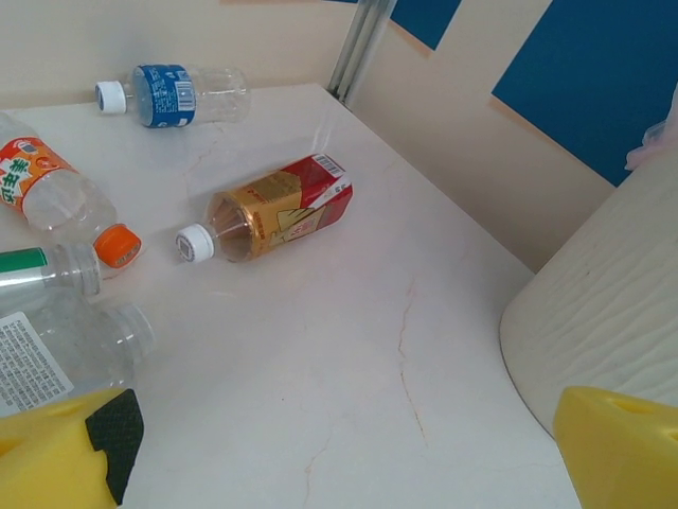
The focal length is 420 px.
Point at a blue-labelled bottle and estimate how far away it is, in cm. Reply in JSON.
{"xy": [167, 95], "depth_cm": 43.3}
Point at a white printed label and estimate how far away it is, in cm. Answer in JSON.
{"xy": [34, 381], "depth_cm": 21.7}
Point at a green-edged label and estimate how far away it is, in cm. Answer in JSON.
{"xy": [27, 259], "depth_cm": 26.4}
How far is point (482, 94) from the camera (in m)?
0.598
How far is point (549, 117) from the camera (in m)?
0.548
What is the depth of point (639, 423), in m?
0.071
